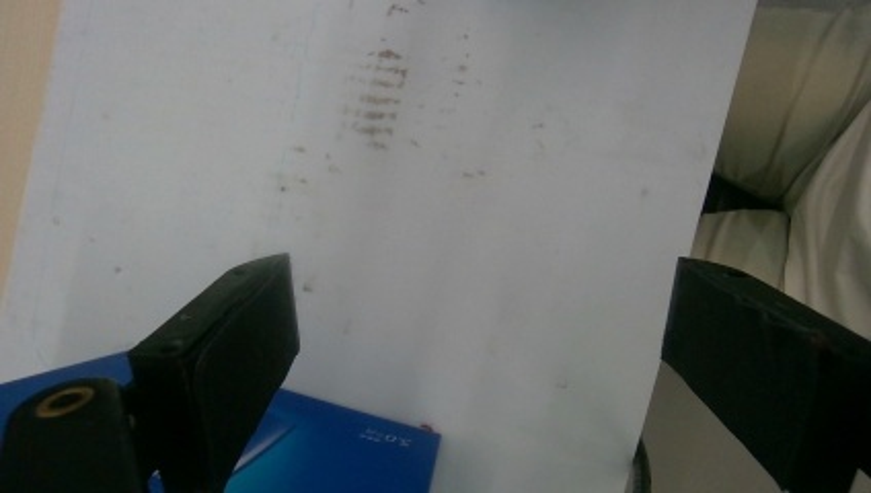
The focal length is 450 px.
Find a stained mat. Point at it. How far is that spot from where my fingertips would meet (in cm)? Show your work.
Where the fingertips would meet: pixel (473, 276), depth ≈ 11.4 cm
Stained mat: pixel (463, 206), depth ≈ 32.1 cm
Ahead = object depth − fingertip depth = 32.1 − 11.4 = 20.7 cm
Right of the fingertips ≈ 1.0 cm
Down from the fingertips ≈ -3.6 cm
Straight-line distance = √(ahead² + right² + down²) = √(20.7² + 1.0² + (-3.6)²) = 21.0 cm
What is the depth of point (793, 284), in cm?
39.0
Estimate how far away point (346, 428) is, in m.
0.30
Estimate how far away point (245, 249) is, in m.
0.34
